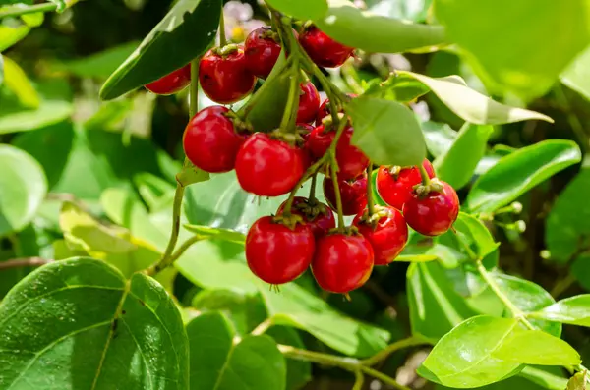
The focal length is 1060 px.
Quick question, how long is the green stem at <291, 98>? 0.6 inches
I'd like to know the width of the green stem at <291, 98>. 0.1 inches
Between the green stem at <291, 98> and the cluster of red cherries at <290, 167>, how far is it? 0.6 inches
